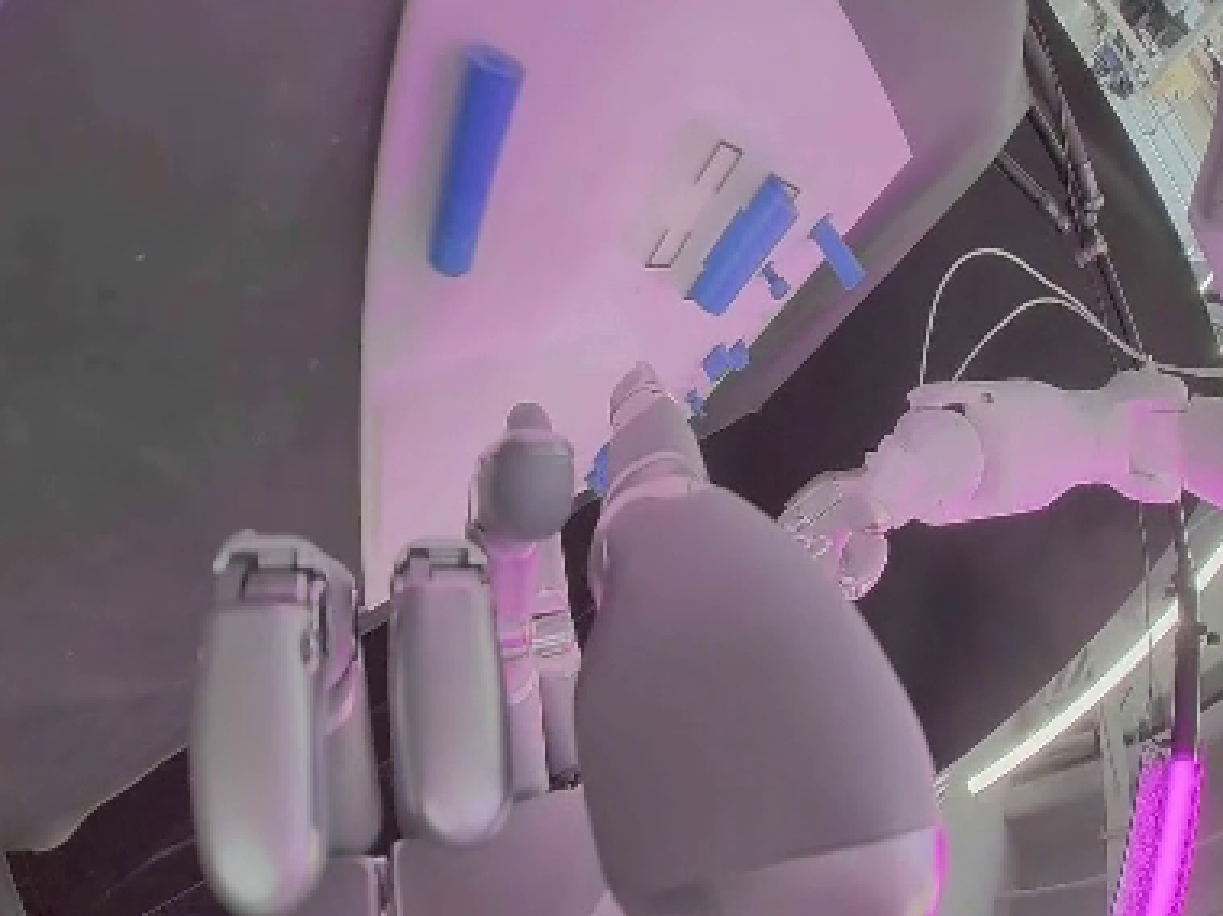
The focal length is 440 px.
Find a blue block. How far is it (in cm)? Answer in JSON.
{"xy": [769, 214], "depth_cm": 16.8}
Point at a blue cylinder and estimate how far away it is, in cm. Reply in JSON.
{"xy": [488, 85], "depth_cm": 7.4}
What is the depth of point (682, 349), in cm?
30.8
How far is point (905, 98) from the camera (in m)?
0.191
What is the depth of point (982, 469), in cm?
31.3
